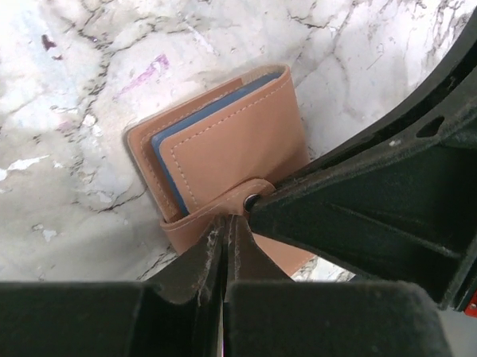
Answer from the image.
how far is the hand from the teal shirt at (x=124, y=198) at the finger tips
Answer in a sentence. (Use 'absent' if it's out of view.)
absent
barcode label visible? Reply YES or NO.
NO
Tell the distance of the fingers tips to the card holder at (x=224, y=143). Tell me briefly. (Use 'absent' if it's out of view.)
34 mm from the fingertips.
